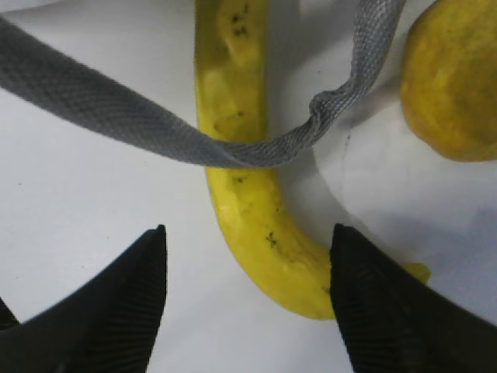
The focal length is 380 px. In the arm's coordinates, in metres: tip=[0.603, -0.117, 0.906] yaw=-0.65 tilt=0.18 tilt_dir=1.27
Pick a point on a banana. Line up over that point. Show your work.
Banana: at (248, 198)
Going straight down, the gripper lands at: (251, 200)
Error right in the image: about -0.001 m
Error up in the image: about 0.001 m
Image right, in the arm's axes = (cos(yaw), sin(yaw)) = (cos(-0.65), sin(-0.65)) = (0.796, -0.605)
Image up, in the arm's axes = (-sin(yaw), cos(yaw)) = (0.605, 0.796)
Move = error right * image right + error up * image up = -0.001 * (0.796, -0.605) + 0.001 * (0.605, 0.796) = (0.000, 0.001) m
New position = tip + move = (0.603, -0.117) + (0.000, 0.001) = (0.603, -0.116) m
Distance to move = sqrt(0.000^2 + 0.001^2) = 0.001 m
Lined up before the move (within 0.02 m)? 0.001 < 0.02, so yes
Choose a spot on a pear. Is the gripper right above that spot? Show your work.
Pear: at (454, 86)
Going straight down, the gripper lands at: (251, 200)
Error right in the image: about 0.078 m
Error up in the image: about 0.049 m
Image right, in the arm's axes = (cos(yaw), sin(yaw)) = (cos(-0.65), sin(-0.65)) = (0.796, -0.605)
Image up, in the arm's axes = (-sin(yaw), cos(yaw)) = (0.605, 0.796)
Move = error right * image right + error up * image up = 0.078 * (0.796, -0.605) + 0.049 * (0.605, 0.796) = (0.092, -0.008) m
New position = tip + move = (0.603, -0.117) + (0.092, -0.008) = (0.695, -0.125) m
Distance to move = sqrt(0.092^2 + (-0.008)^2) = 0.092 m
Lined up (within 0.02 m)? 0.092 >= 0.02, so no
